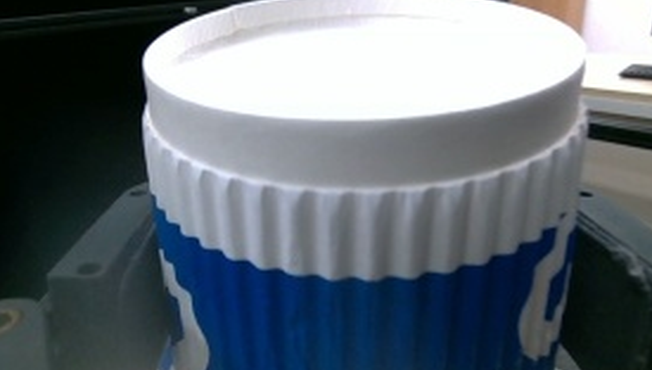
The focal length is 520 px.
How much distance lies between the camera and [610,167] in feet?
5.043

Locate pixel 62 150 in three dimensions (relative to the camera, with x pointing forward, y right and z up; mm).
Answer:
(1197, -626, 82)

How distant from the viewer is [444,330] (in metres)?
0.061

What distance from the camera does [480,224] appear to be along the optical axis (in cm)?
5.8

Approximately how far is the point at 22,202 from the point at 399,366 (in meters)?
1.309

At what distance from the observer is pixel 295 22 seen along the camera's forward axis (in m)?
0.090

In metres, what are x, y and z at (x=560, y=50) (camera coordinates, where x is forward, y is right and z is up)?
(0.068, 0.031, 0.018)

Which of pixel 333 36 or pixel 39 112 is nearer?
pixel 333 36

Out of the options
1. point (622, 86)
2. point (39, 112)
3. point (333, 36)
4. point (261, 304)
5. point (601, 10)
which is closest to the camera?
point (261, 304)

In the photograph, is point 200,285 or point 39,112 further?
point 39,112

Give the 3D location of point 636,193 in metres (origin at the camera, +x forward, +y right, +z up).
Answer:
(1.505, 0.889, -0.023)

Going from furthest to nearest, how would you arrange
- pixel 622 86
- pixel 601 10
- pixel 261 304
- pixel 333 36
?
pixel 601 10 → pixel 622 86 → pixel 333 36 → pixel 261 304

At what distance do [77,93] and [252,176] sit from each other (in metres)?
1.299

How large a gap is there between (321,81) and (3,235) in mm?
1321

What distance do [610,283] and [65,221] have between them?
1351 millimetres

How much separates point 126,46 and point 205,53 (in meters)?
1.310

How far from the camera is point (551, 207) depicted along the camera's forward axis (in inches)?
2.48

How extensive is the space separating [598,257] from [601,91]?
160.9 cm

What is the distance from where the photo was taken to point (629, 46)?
4246mm

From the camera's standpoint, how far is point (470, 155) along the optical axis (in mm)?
55

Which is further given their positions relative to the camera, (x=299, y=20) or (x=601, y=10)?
(x=601, y=10)

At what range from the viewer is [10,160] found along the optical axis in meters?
1.124

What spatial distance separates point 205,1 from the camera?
1.389 metres
